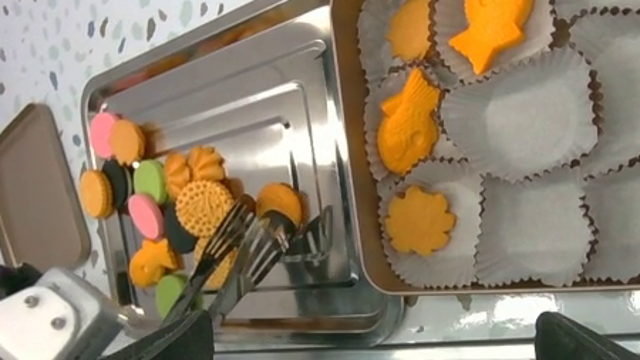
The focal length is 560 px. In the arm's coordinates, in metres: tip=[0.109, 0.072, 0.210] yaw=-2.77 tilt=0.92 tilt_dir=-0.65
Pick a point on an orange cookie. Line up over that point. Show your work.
Orange cookie: pixel (204, 201)
Spot straight below the gripper: (574, 253)
Error right in the picture ≈ -0.291 m
Error up in the picture ≈ 0.024 m
Picture right, in the arm's axes = (cos(yaw), sin(yaw)) = (cos(-2.77), sin(-2.77)) = (-0.932, -0.363)
Picture up, in the arm's axes = (-sin(yaw), cos(yaw)) = (0.363, -0.932)
Move = error right · picture right + error up · picture up = -0.291 · (-0.932, -0.363) + 0.024 · (0.363, -0.932) = (0.280, 0.083) m
Target = tip + move = (0.109, 0.072) + (0.280, 0.083) = (0.389, 0.155) m
Distance to move = √(0.280² + 0.083²) = 0.292 m
Already lined up (within 0.02 m)? 0.292 ≥ 0.02, so no
